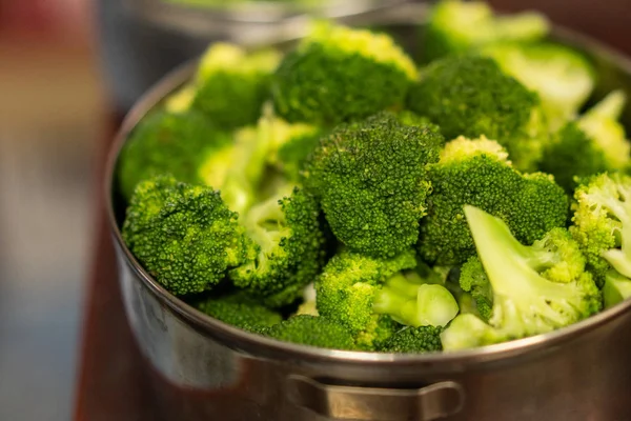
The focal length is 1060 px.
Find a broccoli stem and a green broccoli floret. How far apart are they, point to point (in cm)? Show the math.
Broccoli stem: at (515, 275), depth ≈ 34.9 cm
Green broccoli floret: at (525, 285), depth ≈ 35.0 cm
Difference in the image plane ≈ 0.5 cm
Depth difference = 35.0 - 34.9 = 0.1 cm
Straight-line distance = √(difference in the image plane² + depth difference²) = √(0.5² + 0.1²) = 0.5 cm
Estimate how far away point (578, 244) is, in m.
0.368
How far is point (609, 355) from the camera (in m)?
0.338
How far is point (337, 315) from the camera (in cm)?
36.8
